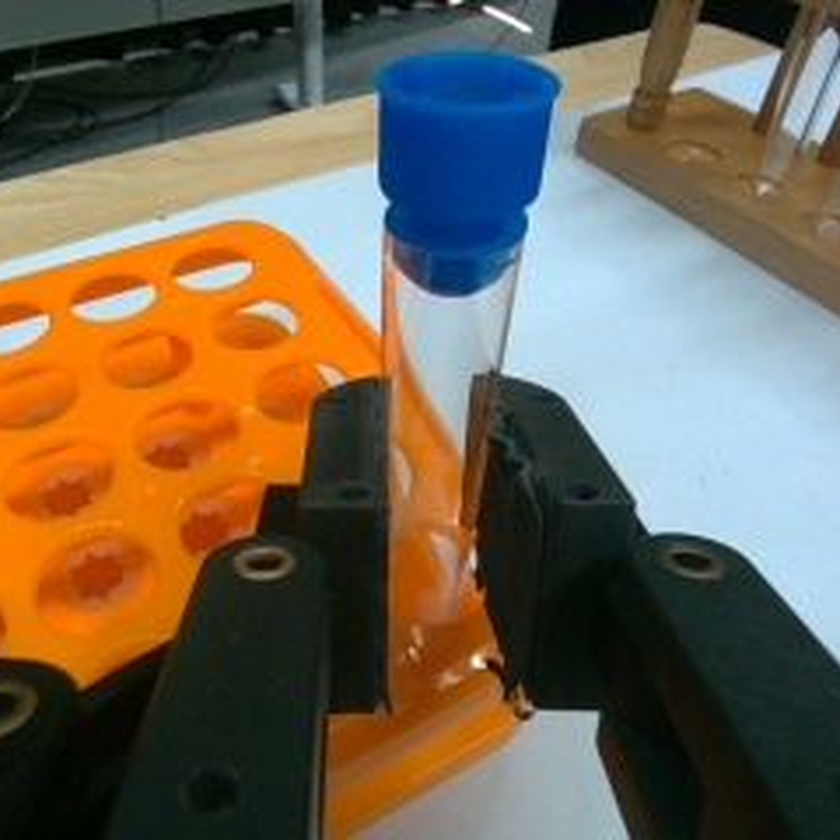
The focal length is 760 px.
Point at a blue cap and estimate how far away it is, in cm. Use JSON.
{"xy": [470, 134], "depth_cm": 5.4}
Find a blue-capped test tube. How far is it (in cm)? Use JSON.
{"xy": [477, 183], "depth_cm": 5.7}
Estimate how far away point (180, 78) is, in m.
1.876
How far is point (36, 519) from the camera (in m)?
0.122
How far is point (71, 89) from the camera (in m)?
1.817
